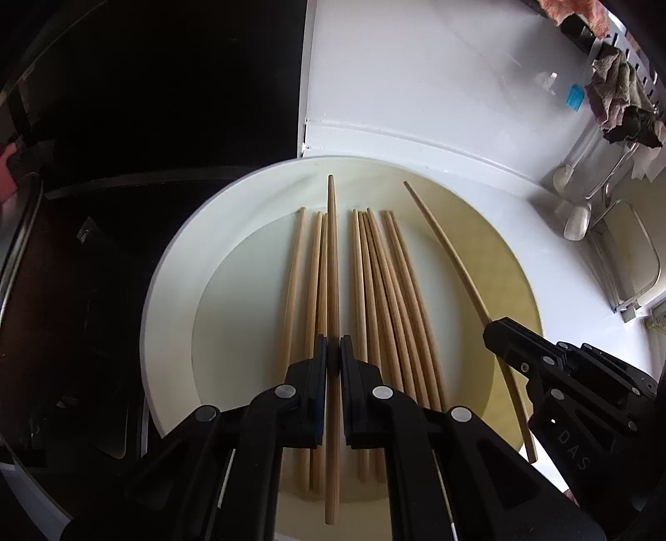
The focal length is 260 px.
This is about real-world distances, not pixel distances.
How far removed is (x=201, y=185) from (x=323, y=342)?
27.7 cm

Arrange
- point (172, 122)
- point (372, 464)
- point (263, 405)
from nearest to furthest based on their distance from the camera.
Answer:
point (263, 405), point (372, 464), point (172, 122)

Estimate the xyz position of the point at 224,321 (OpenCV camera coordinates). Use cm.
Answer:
(-8.4, 3.3, 18.6)

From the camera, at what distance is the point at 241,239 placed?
21.9 centimetres

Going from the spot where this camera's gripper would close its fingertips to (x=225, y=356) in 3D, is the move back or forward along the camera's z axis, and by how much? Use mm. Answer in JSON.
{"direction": "forward", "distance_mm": 43}

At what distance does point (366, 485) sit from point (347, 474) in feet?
0.05

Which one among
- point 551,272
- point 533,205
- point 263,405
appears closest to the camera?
point 263,405

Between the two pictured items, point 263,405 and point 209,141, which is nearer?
point 263,405

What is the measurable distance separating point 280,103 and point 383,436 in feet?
0.94

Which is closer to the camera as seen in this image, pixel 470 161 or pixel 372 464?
pixel 372 464

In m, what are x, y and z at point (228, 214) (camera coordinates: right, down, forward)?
(-0.084, -0.052, 0.191)

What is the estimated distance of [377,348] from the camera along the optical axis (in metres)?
0.18

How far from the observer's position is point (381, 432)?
0.07 meters

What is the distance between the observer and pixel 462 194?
0.34 m

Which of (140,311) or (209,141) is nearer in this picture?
(140,311)

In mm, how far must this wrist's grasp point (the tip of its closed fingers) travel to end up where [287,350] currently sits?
60

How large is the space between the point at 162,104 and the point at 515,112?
48.0 cm

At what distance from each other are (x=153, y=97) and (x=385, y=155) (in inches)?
13.05

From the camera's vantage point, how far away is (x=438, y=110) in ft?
0.93

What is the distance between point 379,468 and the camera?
0.14m

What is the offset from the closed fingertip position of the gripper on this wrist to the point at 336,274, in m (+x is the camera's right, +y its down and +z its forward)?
(0.002, -0.037, 0.024)

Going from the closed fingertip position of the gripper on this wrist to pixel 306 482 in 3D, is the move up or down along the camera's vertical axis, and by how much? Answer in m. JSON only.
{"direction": "down", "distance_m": 0.105}

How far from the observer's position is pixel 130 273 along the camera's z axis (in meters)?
0.21

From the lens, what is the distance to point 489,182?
367 mm

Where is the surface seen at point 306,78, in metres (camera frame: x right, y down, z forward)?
(-0.031, -0.241, 0.236)

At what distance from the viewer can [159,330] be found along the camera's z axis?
13.3 centimetres

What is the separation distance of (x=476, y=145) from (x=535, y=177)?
162 mm
